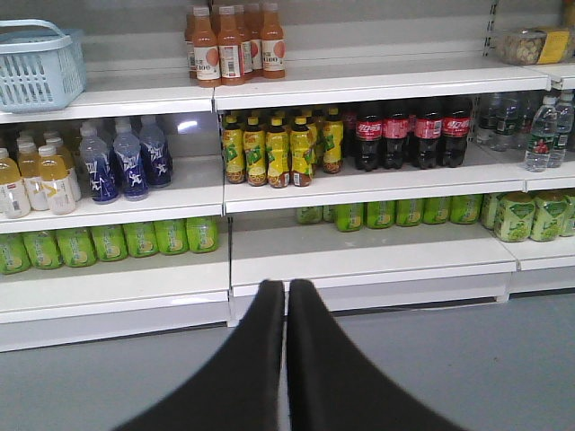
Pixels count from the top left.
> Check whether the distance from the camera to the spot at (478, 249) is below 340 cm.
Yes
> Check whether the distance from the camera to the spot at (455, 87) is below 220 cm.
Yes
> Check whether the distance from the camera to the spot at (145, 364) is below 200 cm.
Yes
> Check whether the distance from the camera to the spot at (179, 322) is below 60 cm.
No
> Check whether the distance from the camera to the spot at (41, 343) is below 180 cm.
Yes
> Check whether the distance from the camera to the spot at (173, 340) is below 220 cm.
Yes
